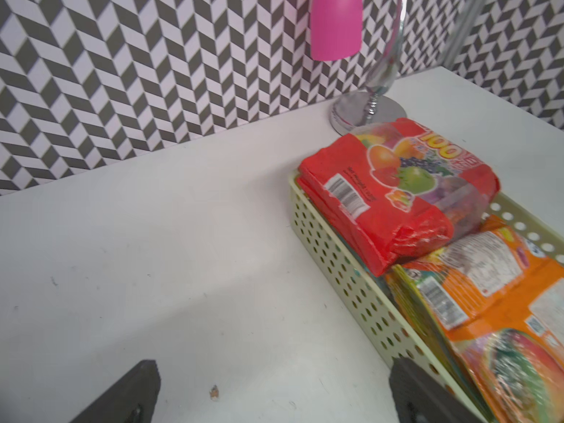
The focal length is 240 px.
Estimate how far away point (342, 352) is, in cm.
25.8
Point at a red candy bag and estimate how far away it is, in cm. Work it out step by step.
Location: (398, 188)
Edge pixels: (334, 227), (463, 149)
Size in pixels = √((463 - 334)² + (227 - 149)²) = 151 px
Physical size ≈ 16.6 cm
Depth = focal length · physical size / size in pixels = 240 · 16.6 / 151 = 26.4 cm
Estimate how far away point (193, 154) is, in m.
0.44
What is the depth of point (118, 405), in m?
0.07
